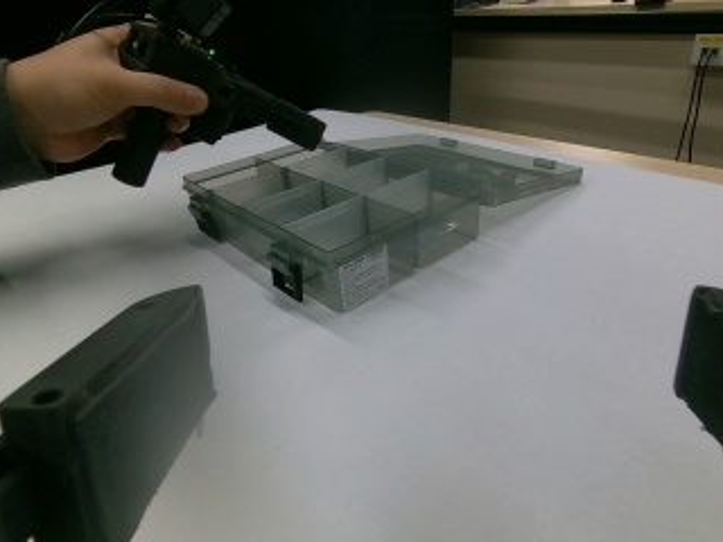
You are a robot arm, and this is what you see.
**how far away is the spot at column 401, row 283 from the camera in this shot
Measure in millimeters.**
~299 millimeters

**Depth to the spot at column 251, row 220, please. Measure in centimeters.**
~30.7 centimeters

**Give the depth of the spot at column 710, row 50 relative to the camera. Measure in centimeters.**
~113.0 centimeters

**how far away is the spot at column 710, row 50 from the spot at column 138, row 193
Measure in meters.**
~1.325 meters

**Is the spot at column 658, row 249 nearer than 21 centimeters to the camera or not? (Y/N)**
N

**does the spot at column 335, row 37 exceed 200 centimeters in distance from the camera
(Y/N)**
N

